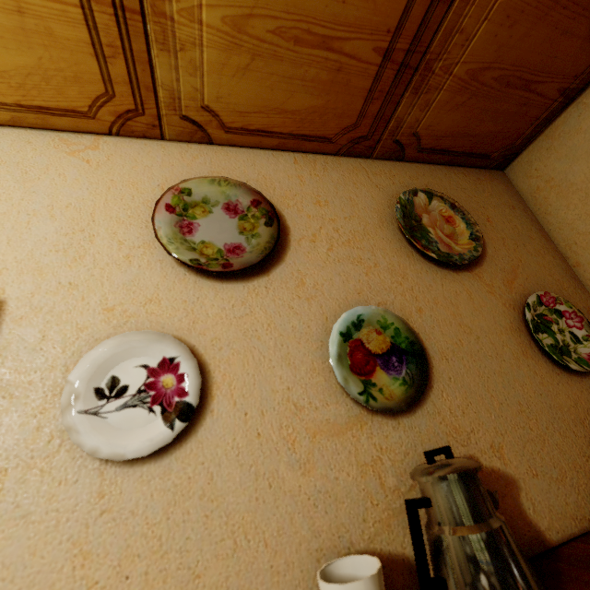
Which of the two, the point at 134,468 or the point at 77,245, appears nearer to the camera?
the point at 134,468

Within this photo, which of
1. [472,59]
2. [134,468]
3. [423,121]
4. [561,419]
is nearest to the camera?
[134,468]

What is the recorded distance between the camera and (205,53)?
0.85m

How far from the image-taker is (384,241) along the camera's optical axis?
108 centimetres

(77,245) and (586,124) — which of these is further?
(586,124)

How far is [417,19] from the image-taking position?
34.4 inches

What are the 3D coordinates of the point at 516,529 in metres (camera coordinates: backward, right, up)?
(-0.72, 0.54, -0.57)

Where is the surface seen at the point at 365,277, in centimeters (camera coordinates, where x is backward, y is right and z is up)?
(-98, 23, 6)

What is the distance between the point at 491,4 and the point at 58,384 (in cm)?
154

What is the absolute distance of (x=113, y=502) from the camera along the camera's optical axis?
57 centimetres

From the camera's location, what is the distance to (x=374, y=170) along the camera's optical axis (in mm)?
1269

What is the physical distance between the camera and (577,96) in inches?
48.0

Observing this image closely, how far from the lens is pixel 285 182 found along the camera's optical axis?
1.10m

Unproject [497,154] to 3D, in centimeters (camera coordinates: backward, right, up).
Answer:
(-143, 98, 68)

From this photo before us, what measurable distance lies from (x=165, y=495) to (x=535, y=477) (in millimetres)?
930

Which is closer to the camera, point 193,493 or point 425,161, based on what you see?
point 193,493

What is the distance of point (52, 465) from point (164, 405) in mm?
216

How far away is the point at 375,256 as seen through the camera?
3.38 ft

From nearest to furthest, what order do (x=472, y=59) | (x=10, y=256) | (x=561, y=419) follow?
(x=10, y=256) → (x=561, y=419) → (x=472, y=59)

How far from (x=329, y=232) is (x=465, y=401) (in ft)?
2.19

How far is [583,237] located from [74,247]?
1.85 m

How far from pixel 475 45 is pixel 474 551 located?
4.49 ft

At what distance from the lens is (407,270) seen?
3.40 feet
